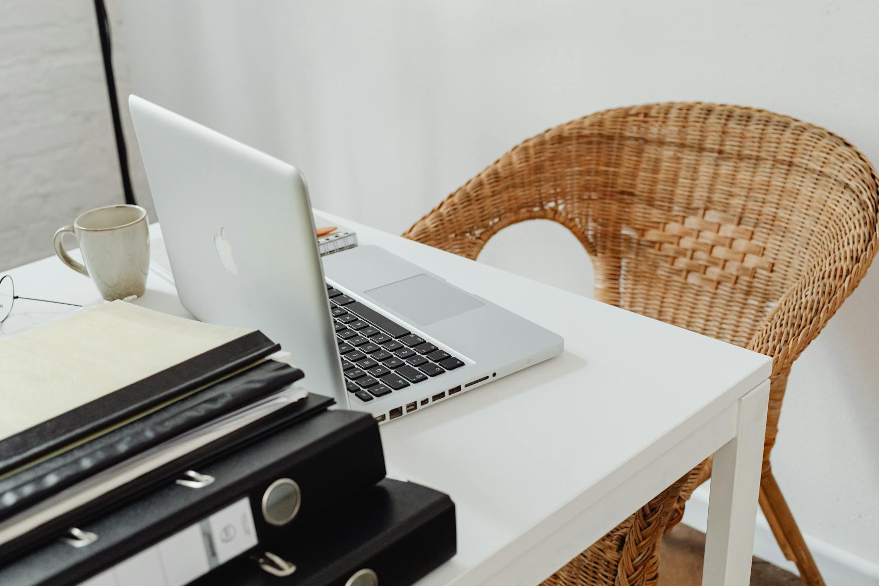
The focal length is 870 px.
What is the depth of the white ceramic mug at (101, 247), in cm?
95.3
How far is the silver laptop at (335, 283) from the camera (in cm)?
74.3
